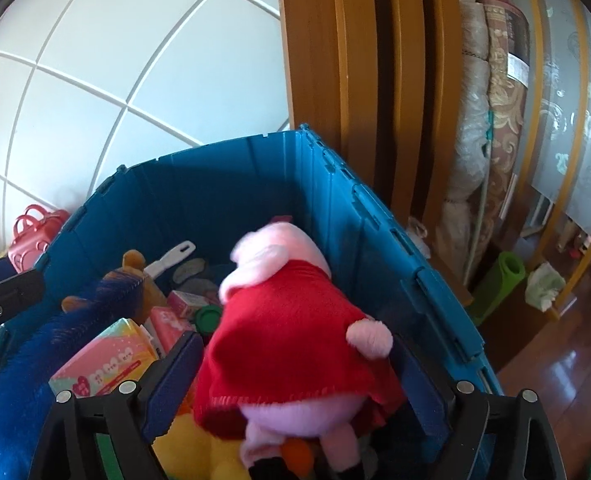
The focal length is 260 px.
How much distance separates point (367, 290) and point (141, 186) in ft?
1.567

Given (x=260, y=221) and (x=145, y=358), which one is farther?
(x=260, y=221)

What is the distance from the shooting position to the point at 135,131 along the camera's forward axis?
0.536 meters

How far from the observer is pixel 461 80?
49.7 centimetres

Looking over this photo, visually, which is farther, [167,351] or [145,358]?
[167,351]

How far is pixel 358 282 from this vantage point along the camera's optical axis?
9.05 inches

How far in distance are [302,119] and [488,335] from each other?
3.931 ft

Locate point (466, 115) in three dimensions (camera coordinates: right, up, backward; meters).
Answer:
(0.487, 0.371, -0.549)

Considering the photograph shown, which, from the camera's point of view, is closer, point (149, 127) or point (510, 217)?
point (149, 127)

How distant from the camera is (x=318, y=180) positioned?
34.7cm

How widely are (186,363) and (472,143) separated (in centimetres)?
83.6

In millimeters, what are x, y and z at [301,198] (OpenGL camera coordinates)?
(11, 82, -496)

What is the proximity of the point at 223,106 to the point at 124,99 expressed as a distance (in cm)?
27.5

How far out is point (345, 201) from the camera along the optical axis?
0.810ft

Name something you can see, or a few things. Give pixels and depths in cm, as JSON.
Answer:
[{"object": "pig plush", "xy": [293, 343], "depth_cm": 9.7}]

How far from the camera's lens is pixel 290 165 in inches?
19.28

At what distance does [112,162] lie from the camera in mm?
558

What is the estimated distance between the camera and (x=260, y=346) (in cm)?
9.7
